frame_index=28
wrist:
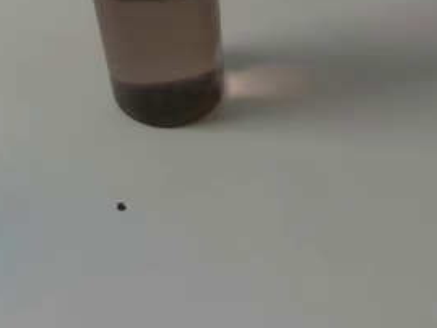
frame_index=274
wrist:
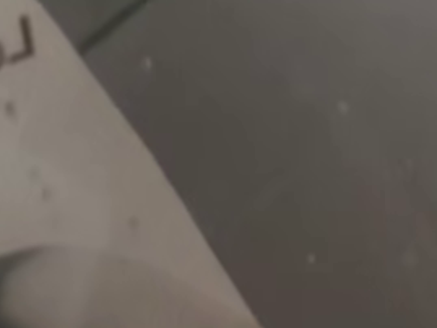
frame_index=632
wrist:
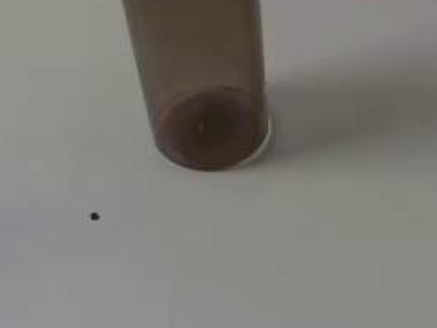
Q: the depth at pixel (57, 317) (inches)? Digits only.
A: 17.4
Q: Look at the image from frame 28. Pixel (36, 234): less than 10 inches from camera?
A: No.
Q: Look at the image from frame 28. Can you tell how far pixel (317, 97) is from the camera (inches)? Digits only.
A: 20.7
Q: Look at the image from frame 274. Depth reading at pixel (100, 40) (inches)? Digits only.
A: 20.3
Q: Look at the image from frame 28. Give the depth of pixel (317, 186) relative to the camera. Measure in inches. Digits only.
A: 19.0
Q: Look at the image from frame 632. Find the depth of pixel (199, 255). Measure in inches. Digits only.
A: 18.0
